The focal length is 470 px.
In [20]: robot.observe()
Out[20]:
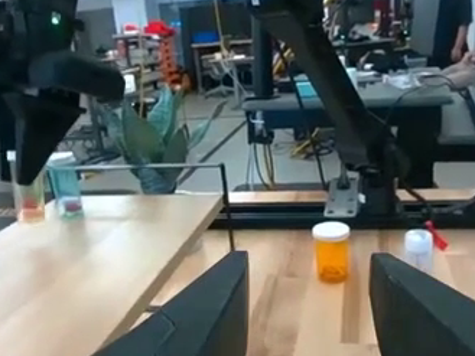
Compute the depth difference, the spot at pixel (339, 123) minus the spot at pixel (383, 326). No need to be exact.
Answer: 21 inches
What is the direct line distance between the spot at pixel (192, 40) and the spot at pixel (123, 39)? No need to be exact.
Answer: 24 inches
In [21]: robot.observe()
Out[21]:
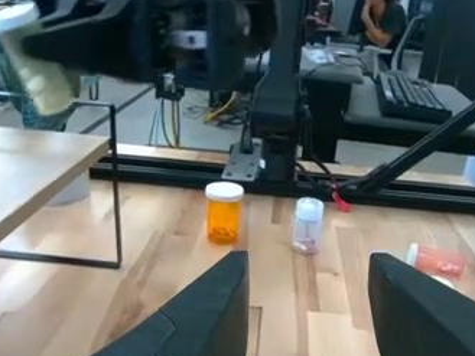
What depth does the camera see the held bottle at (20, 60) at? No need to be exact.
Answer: 11 inches
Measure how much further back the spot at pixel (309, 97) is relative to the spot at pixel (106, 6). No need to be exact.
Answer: 25 inches
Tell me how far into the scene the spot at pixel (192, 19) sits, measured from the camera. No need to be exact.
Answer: 12 inches
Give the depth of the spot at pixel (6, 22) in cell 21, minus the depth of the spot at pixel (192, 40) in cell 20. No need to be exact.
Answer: -157 inches
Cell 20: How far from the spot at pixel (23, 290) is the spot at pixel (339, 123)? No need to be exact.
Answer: 17 inches
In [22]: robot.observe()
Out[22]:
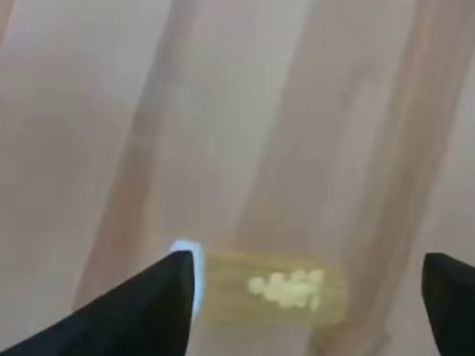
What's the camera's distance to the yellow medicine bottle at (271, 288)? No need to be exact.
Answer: 7 inches
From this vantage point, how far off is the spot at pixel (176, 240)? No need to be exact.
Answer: 7 inches
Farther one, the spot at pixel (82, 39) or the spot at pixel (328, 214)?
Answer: The spot at pixel (328, 214)
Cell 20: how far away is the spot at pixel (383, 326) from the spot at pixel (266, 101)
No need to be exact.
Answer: 39 inches
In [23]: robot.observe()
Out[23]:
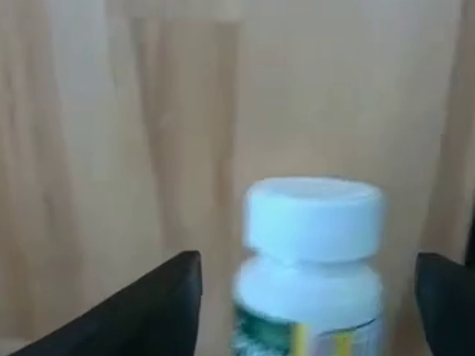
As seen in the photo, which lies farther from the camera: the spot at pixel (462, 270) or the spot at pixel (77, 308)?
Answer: The spot at pixel (77, 308)
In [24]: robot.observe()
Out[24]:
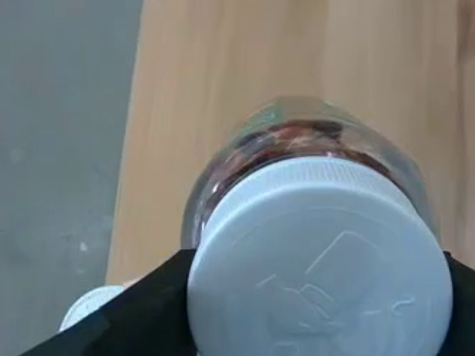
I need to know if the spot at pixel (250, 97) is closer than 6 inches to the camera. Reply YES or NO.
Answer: NO
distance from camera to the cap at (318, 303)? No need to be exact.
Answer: 3 inches
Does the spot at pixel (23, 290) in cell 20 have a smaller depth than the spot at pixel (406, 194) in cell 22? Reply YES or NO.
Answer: NO
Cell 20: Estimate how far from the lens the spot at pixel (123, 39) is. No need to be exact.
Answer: 163 inches
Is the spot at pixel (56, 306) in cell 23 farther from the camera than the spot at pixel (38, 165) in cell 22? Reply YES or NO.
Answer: YES
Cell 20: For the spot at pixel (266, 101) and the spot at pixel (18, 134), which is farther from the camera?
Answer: The spot at pixel (266, 101)
